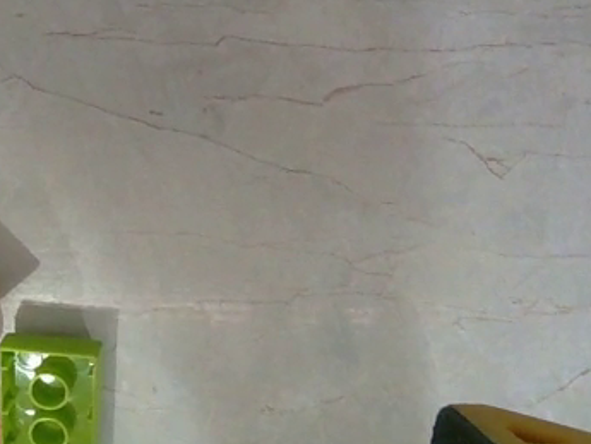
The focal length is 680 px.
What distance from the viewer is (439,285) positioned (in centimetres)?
22.1

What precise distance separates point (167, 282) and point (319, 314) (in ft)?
0.163

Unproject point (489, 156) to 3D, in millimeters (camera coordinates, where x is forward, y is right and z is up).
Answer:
(209, 56, 19)

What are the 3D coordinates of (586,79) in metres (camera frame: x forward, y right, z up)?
(0.204, 0.082, 0.041)

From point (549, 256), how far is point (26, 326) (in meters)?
0.166

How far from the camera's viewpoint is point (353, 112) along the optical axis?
0.654 feet

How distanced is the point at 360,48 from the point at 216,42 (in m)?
0.041

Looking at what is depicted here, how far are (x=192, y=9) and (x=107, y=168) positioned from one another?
2.09 inches

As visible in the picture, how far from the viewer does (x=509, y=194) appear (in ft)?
0.699

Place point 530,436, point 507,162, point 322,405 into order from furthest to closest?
point 322,405 → point 507,162 → point 530,436

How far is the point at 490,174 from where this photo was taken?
21.0cm

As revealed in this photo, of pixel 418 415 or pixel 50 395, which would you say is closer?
pixel 50 395

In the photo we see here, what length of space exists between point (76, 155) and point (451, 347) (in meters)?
0.134

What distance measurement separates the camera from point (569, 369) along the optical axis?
23.5 cm

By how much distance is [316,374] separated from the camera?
227 mm

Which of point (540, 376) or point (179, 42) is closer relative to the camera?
point (179, 42)

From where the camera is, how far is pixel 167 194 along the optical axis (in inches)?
7.91

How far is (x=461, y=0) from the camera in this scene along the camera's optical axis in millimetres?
193

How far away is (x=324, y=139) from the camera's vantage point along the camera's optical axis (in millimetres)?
201

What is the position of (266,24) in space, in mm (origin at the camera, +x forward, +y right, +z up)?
(188, -8, 56)

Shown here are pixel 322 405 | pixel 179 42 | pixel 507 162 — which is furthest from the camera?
pixel 322 405

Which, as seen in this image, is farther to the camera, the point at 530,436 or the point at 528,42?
the point at 528,42

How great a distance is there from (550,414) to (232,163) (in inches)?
5.36
